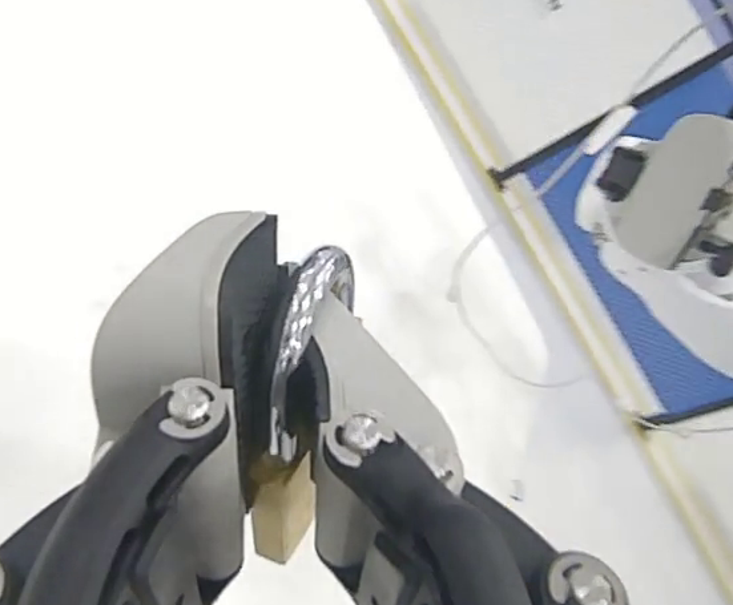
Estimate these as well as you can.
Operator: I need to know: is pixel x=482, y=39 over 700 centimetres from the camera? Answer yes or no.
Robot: No.
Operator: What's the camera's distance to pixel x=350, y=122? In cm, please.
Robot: That's 50.8 centimetres.
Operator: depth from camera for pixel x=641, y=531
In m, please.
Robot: I'd say 3.125 metres.
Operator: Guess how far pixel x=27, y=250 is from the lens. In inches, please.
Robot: Approximately 8.7 inches.
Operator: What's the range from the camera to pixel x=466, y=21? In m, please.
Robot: It's 3.002 metres away.
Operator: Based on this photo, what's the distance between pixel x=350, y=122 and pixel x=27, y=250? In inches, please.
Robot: That's roughly 13.1 inches.
